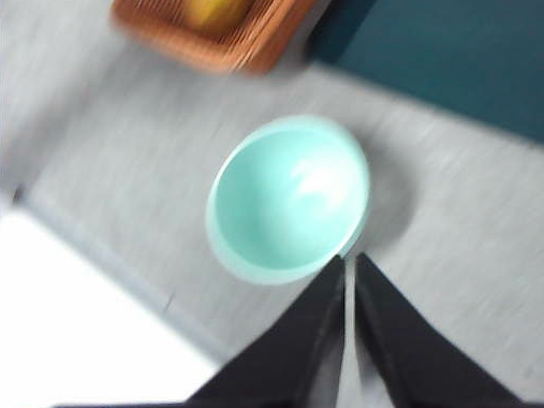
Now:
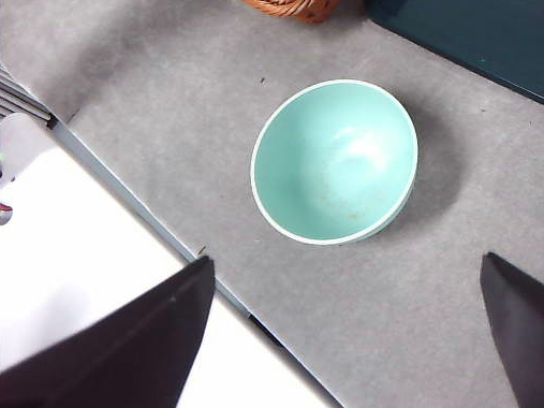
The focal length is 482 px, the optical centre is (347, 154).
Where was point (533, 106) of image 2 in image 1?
[471, 129]
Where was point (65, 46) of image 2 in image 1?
[22, 118]
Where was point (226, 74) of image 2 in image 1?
[182, 128]
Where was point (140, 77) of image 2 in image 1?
[97, 140]
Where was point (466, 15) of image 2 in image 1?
[402, 52]
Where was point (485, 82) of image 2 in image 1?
[425, 111]
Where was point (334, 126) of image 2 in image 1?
[288, 166]
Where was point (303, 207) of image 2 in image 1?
[264, 248]
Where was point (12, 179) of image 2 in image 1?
out of view
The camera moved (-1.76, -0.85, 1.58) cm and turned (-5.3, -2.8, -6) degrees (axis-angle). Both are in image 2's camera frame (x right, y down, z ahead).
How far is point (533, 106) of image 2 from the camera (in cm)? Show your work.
In image 1: (471, 129)
Lens distortion: small
Corrected for the turn = (471, 129) rotated by (5.3, 2.8, 6) degrees = (502, 98)
Parallax in x = 502 - 533 = -31 px
Pixels from centre = 502 - 347 = 155 px
Depth = (focal length * move right - pixels from centre * move ahead) / parallax = (482 * (-1.76) - 155 * 1.58) / (-31) = (-848.32 - 244.9) / (-31) = -1093.22 / (-31) = 35.3 cm
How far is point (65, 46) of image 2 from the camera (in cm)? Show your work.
In image 1: (22, 118)
Lens distortion: small
Corrected for the turn = (22, 118) rotated by (5.3, 2.8, 6) degrees = (59, 42)
Parallax in x = 59 - 65 = -6 px, too small to triangulate
Depth ~ 53.6 cm
